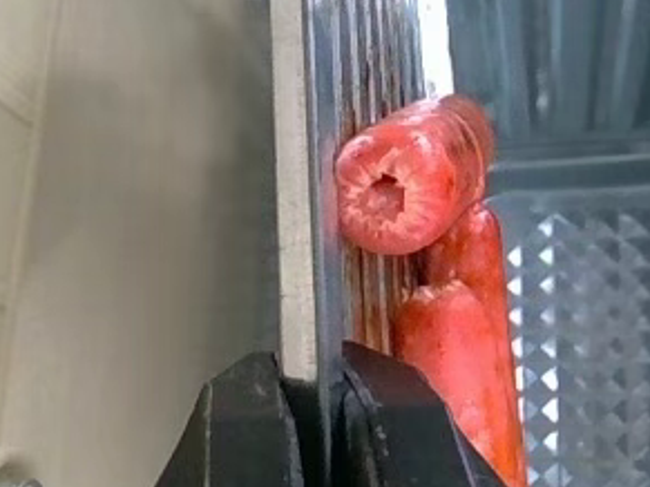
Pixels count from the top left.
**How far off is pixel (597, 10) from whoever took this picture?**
31.4 centimetres

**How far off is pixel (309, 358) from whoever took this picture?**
7.9 centimetres

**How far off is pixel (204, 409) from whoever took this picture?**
7.5 centimetres

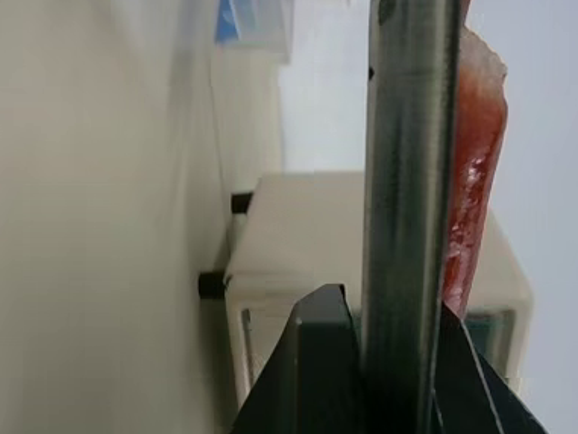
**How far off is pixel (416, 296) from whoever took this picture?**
5.9 centimetres

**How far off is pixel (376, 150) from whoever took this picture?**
6.0 centimetres

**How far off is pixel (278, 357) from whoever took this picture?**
7.1 centimetres

